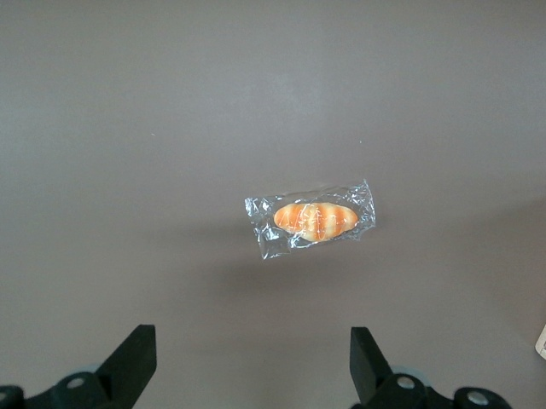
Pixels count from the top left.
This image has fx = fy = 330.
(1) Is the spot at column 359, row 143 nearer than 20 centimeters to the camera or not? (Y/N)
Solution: N
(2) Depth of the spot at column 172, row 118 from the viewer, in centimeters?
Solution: Roughly 52 centimeters.
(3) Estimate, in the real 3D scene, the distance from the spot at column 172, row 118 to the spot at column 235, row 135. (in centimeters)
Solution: ~10 centimeters
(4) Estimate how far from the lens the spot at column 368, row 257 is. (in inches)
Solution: 22 inches from the camera.
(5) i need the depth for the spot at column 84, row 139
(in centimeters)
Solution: I'd estimate 53 centimeters.
